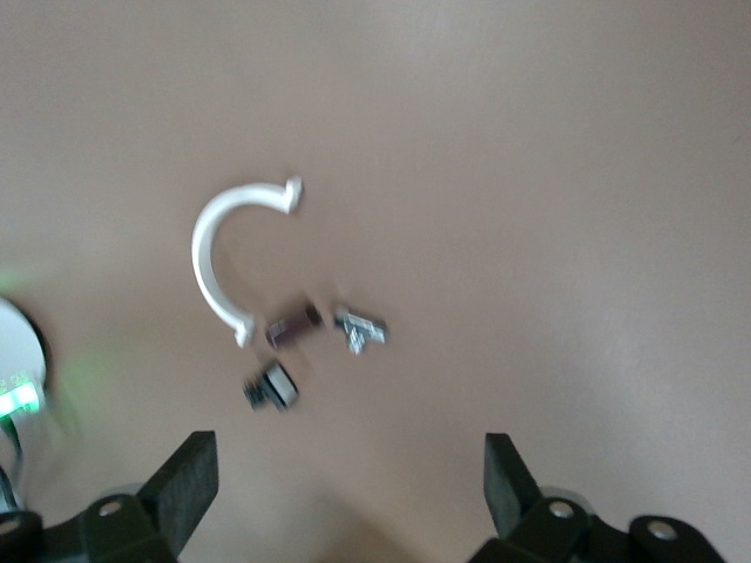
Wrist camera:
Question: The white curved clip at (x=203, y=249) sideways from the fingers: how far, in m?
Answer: left by 0.188

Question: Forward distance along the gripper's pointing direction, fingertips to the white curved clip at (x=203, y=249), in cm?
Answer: 35.5

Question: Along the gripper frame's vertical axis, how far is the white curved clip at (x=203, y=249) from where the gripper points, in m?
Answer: up by 0.073

